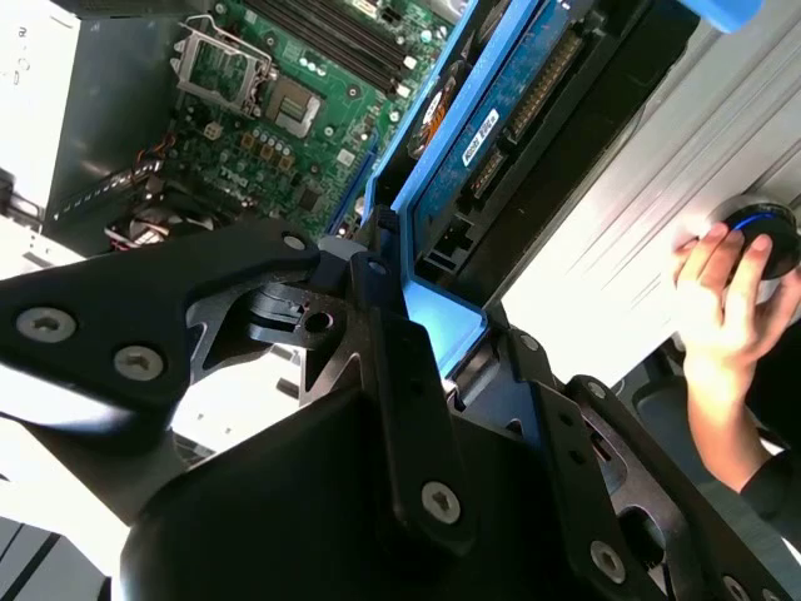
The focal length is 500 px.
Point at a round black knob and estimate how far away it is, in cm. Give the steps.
Pixel: (767, 228)
Endpoints: (742, 249), (789, 208)
Size in the image = √((789 − 742)² + (249 − 208)²) = 62 px
True size ≈ 5.3 cm
Depth = focal length × true size ÷ size in the image = 500 × 5.3 ÷ 62 = 42.7 cm
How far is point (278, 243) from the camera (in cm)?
10.7
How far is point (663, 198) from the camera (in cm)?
43.9
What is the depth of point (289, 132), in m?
0.428
